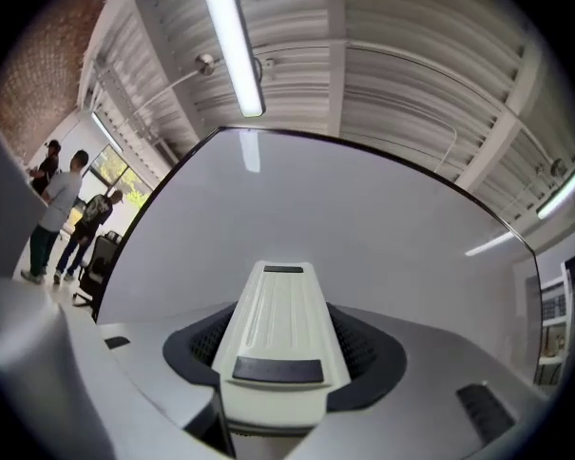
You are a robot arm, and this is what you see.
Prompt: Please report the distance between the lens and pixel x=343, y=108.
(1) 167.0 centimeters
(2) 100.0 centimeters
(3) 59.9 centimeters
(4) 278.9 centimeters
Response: 2

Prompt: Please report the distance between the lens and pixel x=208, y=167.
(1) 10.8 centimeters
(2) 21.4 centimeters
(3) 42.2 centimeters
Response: 2

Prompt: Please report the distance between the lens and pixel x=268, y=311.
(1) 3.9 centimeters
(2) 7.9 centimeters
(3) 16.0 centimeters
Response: 2

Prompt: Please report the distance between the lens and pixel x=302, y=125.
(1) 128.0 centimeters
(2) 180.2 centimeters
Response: 1

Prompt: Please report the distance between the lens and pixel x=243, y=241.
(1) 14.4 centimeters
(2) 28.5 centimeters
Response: 1

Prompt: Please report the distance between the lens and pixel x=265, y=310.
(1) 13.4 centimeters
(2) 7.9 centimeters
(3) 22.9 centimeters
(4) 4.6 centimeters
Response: 2

